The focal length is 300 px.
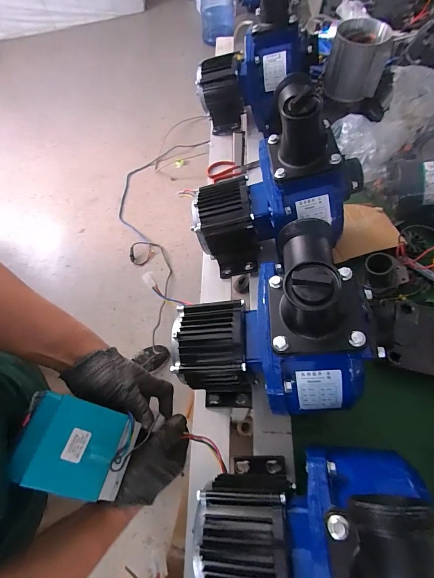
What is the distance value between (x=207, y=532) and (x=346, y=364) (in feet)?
0.815

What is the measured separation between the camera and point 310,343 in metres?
0.329

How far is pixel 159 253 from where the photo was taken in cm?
153.0

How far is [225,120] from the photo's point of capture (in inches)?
31.26

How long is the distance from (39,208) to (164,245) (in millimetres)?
742

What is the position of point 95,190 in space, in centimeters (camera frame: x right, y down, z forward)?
(-71.0, -57.7, 176.1)

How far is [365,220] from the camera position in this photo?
0.641 meters

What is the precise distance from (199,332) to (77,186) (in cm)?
168.6

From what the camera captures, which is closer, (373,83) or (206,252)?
(206,252)

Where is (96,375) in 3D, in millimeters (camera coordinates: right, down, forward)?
(-146, 105, 365)

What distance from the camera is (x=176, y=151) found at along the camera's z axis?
1782 millimetres

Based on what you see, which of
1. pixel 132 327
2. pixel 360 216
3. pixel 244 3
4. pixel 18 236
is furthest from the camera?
pixel 244 3

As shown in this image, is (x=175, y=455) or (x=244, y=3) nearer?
(x=175, y=455)

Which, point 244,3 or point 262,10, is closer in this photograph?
point 262,10

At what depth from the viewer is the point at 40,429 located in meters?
0.312

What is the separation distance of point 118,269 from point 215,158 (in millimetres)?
881

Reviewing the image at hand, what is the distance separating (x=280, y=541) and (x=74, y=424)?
0.869 feet

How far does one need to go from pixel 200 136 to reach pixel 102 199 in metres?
0.672

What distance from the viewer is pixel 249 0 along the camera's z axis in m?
2.030

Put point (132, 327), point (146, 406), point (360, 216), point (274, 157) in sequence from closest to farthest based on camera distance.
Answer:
point (146, 406), point (274, 157), point (360, 216), point (132, 327)

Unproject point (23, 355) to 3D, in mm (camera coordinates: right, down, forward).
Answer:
(-228, 78, 357)

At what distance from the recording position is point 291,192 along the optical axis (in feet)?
1.529

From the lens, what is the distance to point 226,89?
74.6 cm
